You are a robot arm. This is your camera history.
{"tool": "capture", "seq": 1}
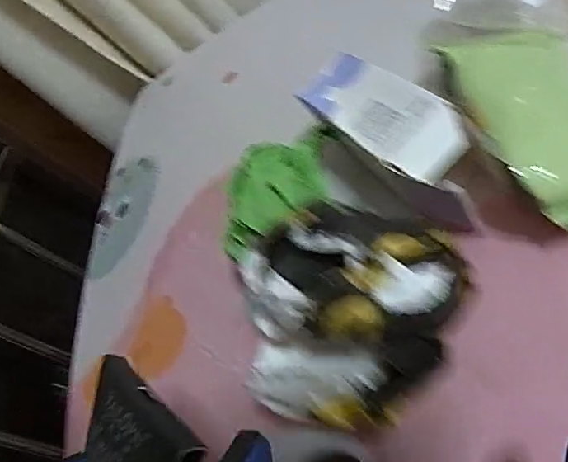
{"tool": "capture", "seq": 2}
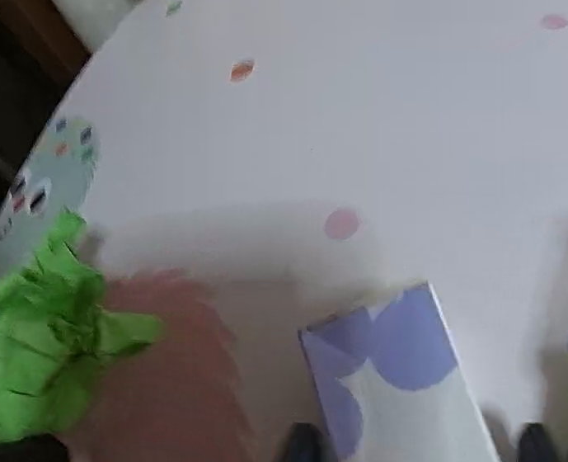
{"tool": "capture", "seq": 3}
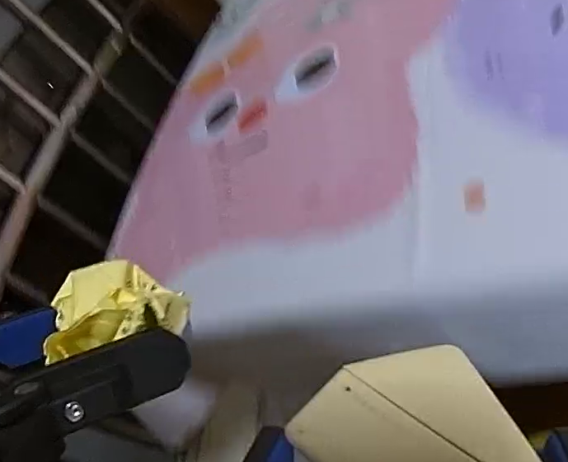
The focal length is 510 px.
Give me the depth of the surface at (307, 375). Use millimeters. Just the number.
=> 357
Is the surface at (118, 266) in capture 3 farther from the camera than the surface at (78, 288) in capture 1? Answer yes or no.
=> no
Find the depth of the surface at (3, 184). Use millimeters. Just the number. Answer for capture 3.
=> 617
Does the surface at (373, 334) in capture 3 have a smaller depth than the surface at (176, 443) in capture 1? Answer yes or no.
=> no
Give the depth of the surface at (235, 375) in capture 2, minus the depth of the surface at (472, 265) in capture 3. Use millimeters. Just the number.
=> -74
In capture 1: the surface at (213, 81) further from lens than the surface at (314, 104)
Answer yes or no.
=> yes
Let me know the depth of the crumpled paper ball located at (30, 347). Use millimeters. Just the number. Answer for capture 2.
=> 134
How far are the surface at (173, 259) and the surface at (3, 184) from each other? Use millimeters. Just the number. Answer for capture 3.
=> 378
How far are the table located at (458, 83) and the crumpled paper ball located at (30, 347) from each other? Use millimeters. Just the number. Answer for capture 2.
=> 179
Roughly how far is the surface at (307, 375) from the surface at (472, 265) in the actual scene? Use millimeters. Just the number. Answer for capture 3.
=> 169
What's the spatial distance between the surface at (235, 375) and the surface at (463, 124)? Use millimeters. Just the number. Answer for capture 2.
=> 121
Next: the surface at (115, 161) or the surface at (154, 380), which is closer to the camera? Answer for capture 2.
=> surface at (154, 380)
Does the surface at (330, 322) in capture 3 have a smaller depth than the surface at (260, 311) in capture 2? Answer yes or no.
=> no
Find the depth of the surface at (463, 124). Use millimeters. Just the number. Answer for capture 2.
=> 177
